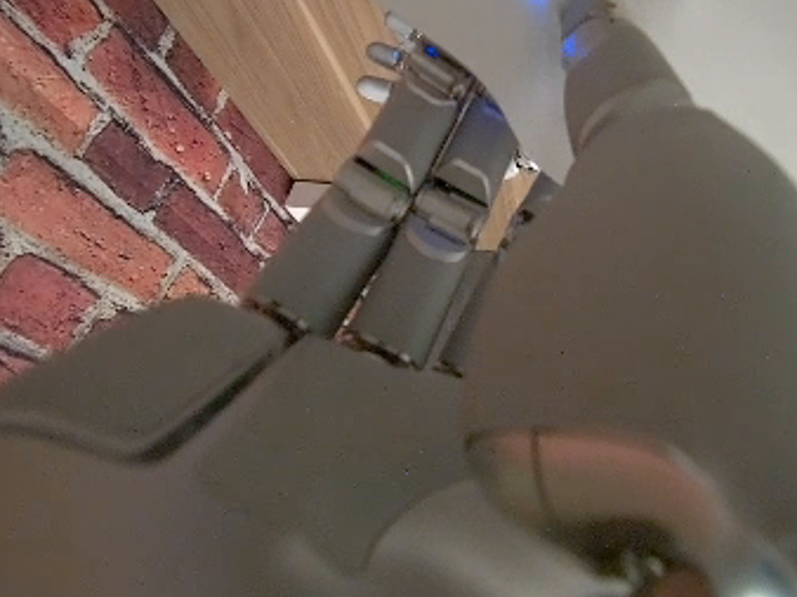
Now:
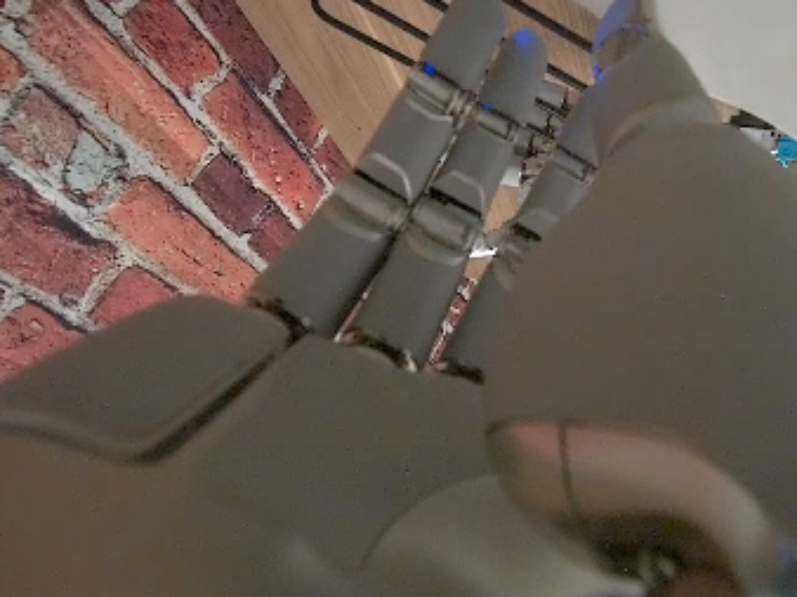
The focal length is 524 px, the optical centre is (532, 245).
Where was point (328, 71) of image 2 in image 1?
[230, 25]
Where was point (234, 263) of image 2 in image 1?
[141, 244]
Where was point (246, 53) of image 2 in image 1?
[129, 5]
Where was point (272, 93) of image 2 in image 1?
[163, 51]
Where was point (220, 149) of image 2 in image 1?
[111, 116]
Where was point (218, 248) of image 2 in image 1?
[120, 229]
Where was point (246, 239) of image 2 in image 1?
[151, 217]
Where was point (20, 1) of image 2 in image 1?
out of view
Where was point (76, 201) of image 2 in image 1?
out of view
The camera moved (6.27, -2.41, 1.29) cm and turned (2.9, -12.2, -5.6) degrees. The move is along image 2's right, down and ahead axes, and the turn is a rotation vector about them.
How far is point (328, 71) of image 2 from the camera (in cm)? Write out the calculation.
Same point in image 1: (230, 25)
Lens distortion: small, but non-square pixels can throw off triangulation
Depth by eye ≈ 60.6 cm
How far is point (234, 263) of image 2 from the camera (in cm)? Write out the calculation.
Same point in image 1: (141, 244)
Lens distortion: small
Without the rotation = (141, 244) rotated by (-2.9, 12.2, 5.6) degrees = (293, 241)
Disparity in x = 293 − 234 = 59 px
Pixels from centre = 293 − 532 = -239 px
Depth = (focal length × move right − pixels from centre × move ahead) / disparity = (524 × 6.27 − (-239) × 1.29) / 59 = (3285.48 − (-308.31)) / 59 = 3593.79 / 59 = 60.9 cm
